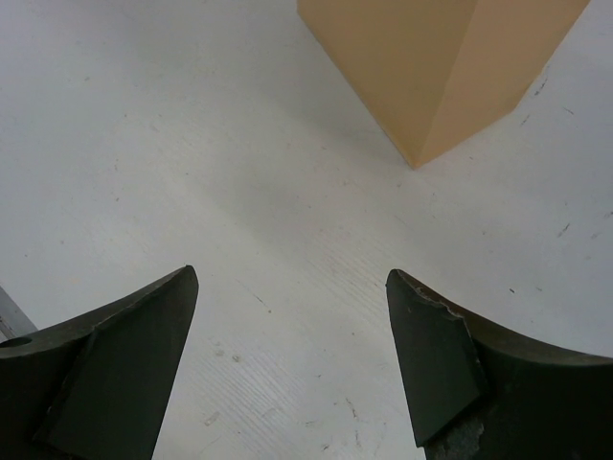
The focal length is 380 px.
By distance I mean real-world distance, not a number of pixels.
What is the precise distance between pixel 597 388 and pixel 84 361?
0.284ft

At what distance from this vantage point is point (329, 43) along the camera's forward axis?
0.350 metres

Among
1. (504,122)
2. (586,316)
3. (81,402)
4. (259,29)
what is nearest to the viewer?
(81,402)

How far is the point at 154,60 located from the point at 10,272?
0.832ft

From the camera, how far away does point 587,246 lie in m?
0.306

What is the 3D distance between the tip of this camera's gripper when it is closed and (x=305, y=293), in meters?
0.175

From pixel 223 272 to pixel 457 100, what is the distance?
8.99 inches

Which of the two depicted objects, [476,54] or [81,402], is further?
[476,54]

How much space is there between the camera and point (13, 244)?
360 millimetres

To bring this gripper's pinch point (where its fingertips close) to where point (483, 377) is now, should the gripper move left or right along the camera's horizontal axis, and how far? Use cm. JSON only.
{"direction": "right", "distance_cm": 3.9}

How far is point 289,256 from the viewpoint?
0.330m

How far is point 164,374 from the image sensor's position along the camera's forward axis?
11.7 centimetres

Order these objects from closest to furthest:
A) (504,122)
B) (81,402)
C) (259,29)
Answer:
(81,402), (504,122), (259,29)

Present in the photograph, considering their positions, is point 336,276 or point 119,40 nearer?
point 336,276

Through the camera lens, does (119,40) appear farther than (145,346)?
Yes

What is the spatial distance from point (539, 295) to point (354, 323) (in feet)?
0.497

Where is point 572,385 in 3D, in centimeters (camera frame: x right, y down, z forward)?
(3.4, 1.9, 4.7)

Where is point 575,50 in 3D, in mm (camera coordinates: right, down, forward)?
(250, -172, 345)

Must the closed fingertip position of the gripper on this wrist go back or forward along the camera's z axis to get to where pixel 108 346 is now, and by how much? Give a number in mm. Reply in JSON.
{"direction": "back", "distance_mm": 65}

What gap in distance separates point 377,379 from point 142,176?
284 millimetres

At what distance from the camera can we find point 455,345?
83mm

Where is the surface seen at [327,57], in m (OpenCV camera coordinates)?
(0.020, -0.176, 0.370)

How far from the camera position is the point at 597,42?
0.345 meters

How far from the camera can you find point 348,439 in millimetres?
293

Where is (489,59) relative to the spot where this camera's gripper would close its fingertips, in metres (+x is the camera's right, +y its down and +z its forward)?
(0.113, -0.119, 0.067)

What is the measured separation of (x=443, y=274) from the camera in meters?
0.313
